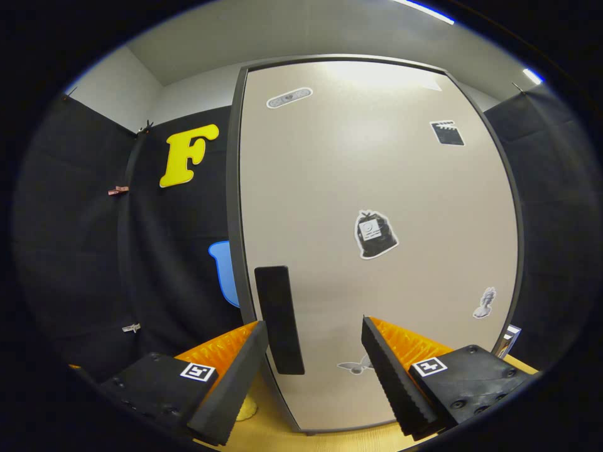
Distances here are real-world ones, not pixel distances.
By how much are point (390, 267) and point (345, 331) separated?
0.10 metres

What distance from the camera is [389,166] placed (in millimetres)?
195

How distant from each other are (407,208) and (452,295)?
0.14 meters

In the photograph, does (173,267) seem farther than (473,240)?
Yes

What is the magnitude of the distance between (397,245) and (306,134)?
17.2cm

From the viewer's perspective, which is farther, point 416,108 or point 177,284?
point 177,284

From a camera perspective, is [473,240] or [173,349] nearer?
[473,240]

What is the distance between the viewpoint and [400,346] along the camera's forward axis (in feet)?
0.28

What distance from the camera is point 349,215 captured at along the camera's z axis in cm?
19.7

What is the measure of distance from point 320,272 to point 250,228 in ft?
0.29

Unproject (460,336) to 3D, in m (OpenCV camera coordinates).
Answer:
(0.215, 0.171, 0.168)

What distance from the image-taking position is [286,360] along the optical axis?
173 mm

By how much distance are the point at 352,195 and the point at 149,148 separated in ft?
3.20

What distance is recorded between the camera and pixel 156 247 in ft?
2.08

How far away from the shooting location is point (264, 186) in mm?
210

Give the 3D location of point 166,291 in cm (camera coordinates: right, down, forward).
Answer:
(-53.7, 28.7, 62.0)

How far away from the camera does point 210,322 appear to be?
2.166 ft

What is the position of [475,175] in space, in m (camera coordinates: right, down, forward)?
(0.223, -0.077, 0.179)

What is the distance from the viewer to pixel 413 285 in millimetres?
184

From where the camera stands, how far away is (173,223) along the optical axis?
0.68m

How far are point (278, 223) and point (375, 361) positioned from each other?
16.5 centimetres
